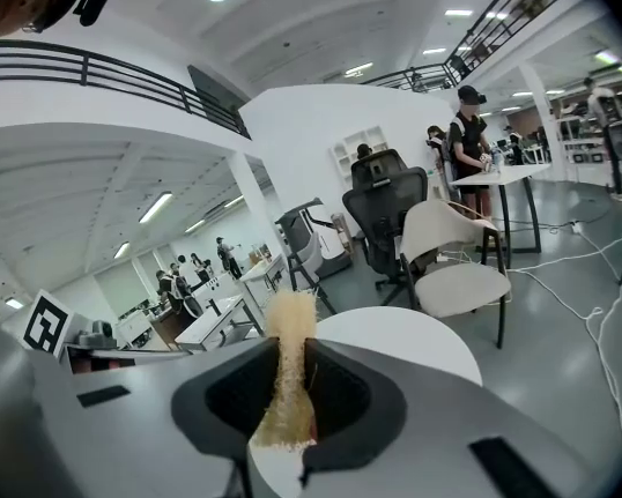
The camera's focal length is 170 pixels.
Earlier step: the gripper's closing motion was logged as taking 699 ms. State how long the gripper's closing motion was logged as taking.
The closing motion was logged as taking 699 ms.
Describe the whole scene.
A gripper holds a tan, bristly object in a large, bright indoor workspace with white walls and railed upper levels. Chairs and a round white surface are nearby, with cables running across the grey floor. Several people are standing or working near tables in the background.
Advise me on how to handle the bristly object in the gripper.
Grip it firmly without crushing the bristles.
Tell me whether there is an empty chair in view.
Yes, there is.
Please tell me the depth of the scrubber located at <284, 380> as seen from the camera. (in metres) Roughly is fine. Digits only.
0.1
